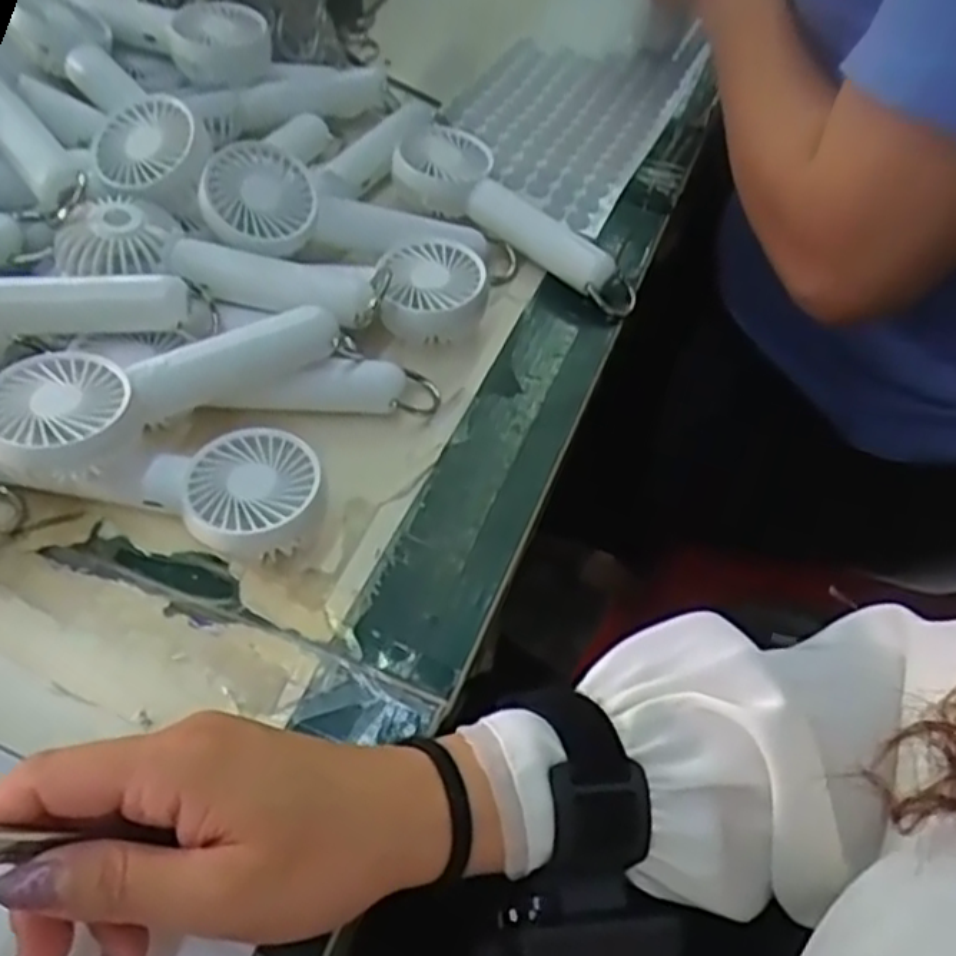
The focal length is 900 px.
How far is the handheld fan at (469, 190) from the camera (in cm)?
50.5
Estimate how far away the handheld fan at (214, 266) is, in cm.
41.9
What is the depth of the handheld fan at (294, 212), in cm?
46.3
